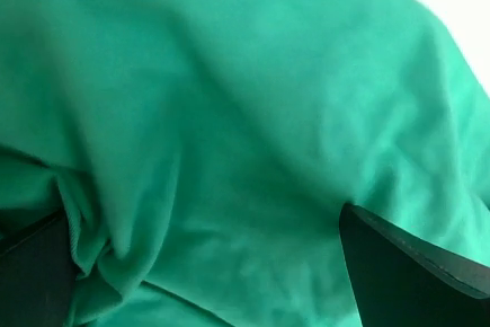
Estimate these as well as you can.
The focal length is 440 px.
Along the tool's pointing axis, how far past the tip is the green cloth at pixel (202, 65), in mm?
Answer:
approx. 13 mm
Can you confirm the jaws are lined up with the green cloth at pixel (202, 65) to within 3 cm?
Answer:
nope
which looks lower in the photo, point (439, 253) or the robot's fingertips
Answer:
point (439, 253)
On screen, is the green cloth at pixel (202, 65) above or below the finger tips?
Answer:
above
